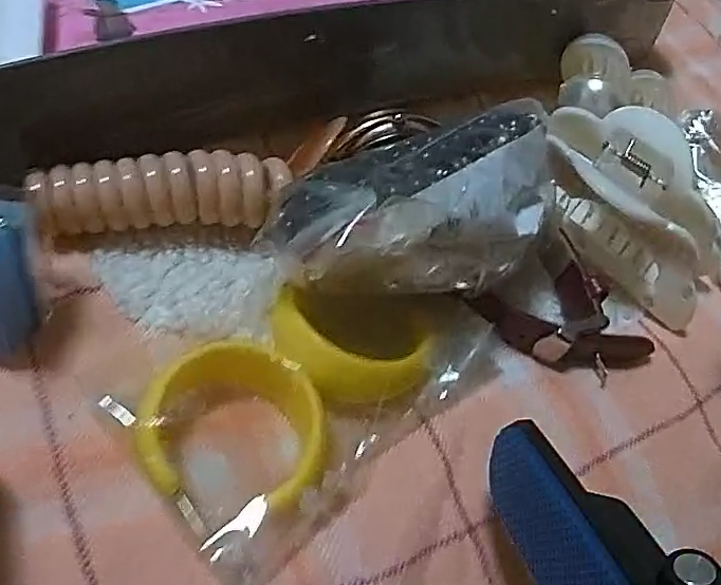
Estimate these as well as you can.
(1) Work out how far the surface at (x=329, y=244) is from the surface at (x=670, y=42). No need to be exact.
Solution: They're about 22 cm apart.
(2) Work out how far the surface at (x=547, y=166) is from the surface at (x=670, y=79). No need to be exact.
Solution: They're about 13 cm apart.
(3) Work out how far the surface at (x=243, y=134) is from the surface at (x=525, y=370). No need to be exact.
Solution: They're about 10 cm apart.
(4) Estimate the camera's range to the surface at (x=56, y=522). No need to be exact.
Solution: It's about 11 cm away.
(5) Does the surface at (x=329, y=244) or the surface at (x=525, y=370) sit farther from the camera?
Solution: The surface at (x=525, y=370) is farther.
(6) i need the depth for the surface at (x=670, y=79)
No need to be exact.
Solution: Close to 24 cm.
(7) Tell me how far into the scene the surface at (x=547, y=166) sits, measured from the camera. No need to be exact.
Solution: It's roughly 15 cm from the lens.
